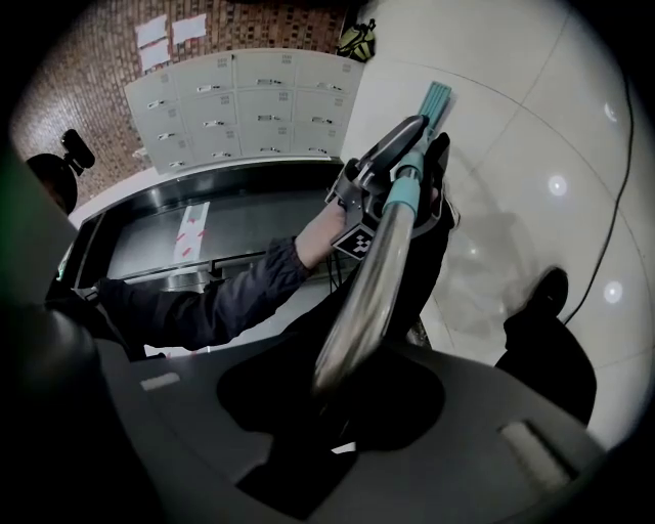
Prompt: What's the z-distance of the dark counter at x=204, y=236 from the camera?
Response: Its depth is about 92.3 cm.

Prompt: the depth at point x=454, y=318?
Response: Close to 53.8 cm.

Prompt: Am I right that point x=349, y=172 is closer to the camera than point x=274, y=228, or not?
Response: Yes.

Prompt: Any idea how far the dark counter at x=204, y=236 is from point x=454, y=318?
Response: That's roughly 154.3 cm.

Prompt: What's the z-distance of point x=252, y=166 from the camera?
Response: That's 104.8 cm.

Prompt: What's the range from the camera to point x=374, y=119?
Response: Depth: 77.0 cm.

